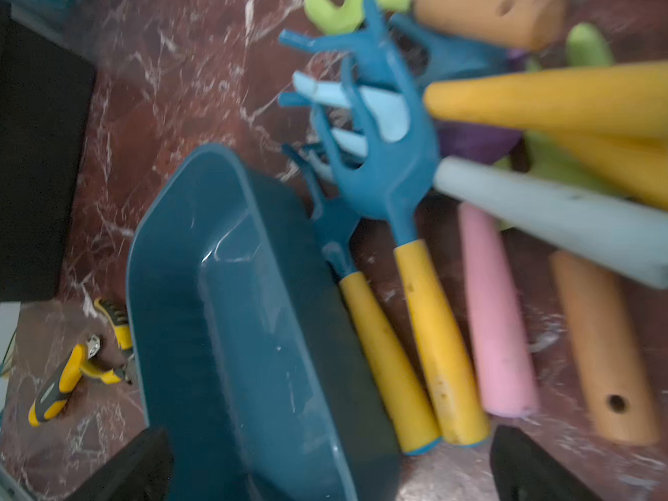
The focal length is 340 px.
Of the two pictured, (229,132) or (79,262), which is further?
(79,262)

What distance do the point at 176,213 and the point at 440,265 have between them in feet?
0.66

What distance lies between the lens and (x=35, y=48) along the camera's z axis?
42.8 cm

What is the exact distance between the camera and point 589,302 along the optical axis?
158mm

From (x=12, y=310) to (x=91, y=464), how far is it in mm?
379

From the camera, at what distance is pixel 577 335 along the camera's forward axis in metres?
0.16

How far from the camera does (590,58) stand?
17.7cm

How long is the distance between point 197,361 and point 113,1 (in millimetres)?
519

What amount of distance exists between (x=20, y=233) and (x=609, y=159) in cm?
59.8

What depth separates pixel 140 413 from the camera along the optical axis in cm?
35.1

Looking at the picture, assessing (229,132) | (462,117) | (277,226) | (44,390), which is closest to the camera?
(462,117)

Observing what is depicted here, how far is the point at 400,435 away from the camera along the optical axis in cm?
19.4

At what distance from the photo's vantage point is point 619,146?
0.15 meters

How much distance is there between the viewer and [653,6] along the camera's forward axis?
17.4cm

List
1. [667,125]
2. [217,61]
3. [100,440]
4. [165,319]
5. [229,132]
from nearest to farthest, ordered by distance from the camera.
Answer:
[667,125] → [165,319] → [229,132] → [217,61] → [100,440]

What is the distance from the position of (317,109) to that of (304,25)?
116mm

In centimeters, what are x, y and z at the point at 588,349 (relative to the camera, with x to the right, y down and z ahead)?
(11.5, 4.2, 15.6)

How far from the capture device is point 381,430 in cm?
18.6

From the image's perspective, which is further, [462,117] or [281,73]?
[281,73]

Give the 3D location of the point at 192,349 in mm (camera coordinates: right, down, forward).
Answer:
(-120, 78, 285)

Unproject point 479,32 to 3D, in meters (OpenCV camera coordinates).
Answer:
(0.073, -0.102, 0.172)

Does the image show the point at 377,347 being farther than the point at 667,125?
Yes

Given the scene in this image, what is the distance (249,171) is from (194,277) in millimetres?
148
